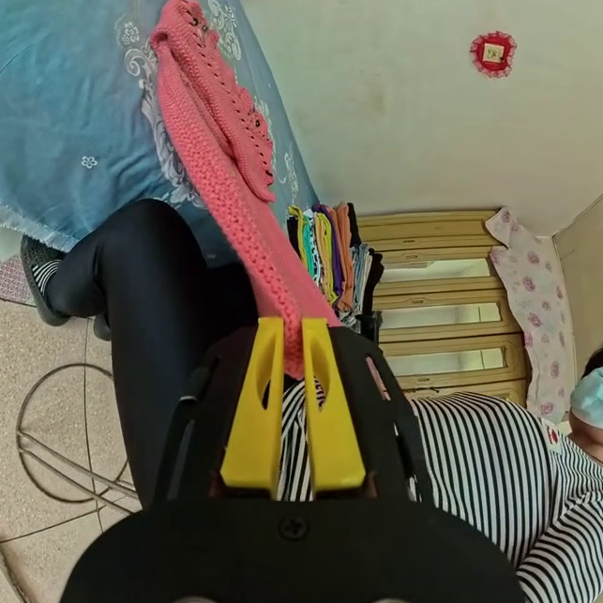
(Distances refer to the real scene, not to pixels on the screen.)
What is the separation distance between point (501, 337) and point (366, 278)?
1.42 metres

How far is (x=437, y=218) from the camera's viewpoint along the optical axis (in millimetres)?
2137

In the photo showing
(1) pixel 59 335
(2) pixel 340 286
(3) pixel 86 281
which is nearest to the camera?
(3) pixel 86 281

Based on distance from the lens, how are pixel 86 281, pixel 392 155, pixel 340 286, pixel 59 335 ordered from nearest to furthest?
pixel 86 281
pixel 59 335
pixel 340 286
pixel 392 155

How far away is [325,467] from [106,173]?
17.09 inches

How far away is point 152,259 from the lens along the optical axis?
0.990 ft

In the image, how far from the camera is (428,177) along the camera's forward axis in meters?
1.77

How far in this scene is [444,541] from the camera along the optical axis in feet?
0.12

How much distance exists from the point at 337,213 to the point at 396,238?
3.963 feet

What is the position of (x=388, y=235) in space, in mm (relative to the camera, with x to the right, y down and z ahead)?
(765, -585, 2210)

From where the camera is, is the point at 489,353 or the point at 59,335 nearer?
the point at 59,335

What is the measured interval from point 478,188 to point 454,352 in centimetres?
136.5

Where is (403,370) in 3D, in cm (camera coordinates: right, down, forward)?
(83.1, 54.3, 197.1)

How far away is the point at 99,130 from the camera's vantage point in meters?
0.23

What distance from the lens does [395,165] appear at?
1691 mm

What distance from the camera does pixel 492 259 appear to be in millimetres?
1891

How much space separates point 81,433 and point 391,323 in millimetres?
2121

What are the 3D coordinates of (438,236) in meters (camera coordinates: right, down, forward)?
(1.191, -0.582, 2.091)

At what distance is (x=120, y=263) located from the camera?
0.30m

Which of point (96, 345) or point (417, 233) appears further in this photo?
point (417, 233)

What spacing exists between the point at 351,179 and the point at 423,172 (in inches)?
21.63

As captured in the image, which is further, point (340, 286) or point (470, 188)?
point (470, 188)

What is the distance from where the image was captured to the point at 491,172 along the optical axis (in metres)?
1.57
